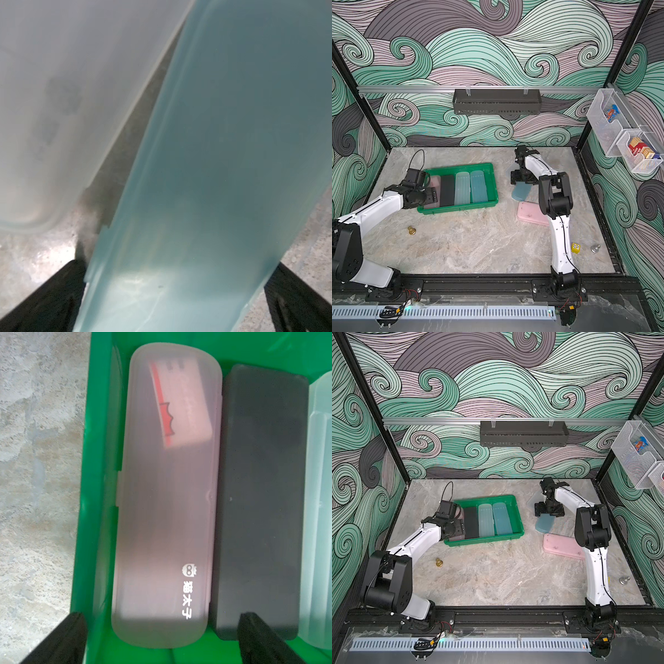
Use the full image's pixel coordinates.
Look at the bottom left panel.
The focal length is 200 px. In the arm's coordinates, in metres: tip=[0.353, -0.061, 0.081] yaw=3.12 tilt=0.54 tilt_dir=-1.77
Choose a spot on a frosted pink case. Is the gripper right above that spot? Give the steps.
Frosted pink case: pixel (164, 499)
Going straight down, the gripper lands at: (156, 587)
Offset right in the picture ≈ 0.006 m
Offset up in the picture ≈ 0.059 m
Picture right, in the arm's axes = (cos(yaw), sin(yaw)) = (cos(3.12), sin(3.12)) = (-1.000, 0.022)
Picture up, in the arm's axes = (-sin(yaw), cos(yaw)) = (-0.022, -1.000)
Move = offset right × picture right + offset up × picture up = 0.006 × (-1.000, 0.022) + 0.059 × (-0.022, -1.000) = (-0.007, -0.059) m
Goal = tip + move = (0.353, -0.061) + (-0.007, -0.059) = (0.346, -0.120) m
Length of the move = √((-0.007)² + (-0.059)²) = 0.059 m
Lined up (within 0.02 m)? 0.059 ≥ 0.02, so no
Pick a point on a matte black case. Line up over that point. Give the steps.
Matte black case: pixel (262, 499)
Going straight down, the gripper lands at: (156, 587)
Offset right in the picture ≈ 0.080 m
Offset up in the picture ≈ 0.060 m
Picture right, in the arm's axes = (cos(yaw), sin(yaw)) = (cos(3.12), sin(3.12)) = (-1.000, 0.022)
Picture up, in the arm's axes = (-sin(yaw), cos(yaw)) = (-0.022, -1.000)
Move = offset right × picture right + offset up × picture up = 0.080 × (-1.000, 0.022) + 0.060 × (-0.022, -1.000) = (-0.081, -0.058) m
Goal = tip + move = (0.353, -0.061) + (-0.081, -0.058) = (0.272, -0.119) m
Length of the move = √((-0.081)² + (-0.058)²) = 0.100 m
Lined up before the move (within 0.02 m)? 0.100 ≥ 0.02, so no
